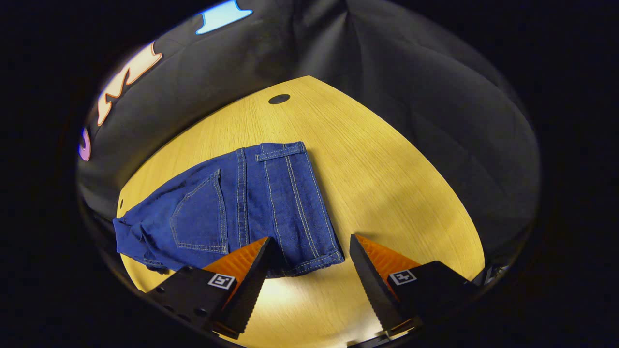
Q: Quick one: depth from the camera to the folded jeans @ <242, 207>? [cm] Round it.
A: The camera is 16 cm from the folded jeans @ <242, 207>.
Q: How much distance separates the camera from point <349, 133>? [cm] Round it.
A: Maybe 22 cm.
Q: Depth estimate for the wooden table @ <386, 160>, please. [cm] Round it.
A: Looks like 18 cm.
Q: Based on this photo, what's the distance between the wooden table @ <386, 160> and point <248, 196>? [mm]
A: About 175 mm.
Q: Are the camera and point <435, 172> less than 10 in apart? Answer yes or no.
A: yes
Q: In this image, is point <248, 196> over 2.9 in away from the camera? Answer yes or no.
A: yes
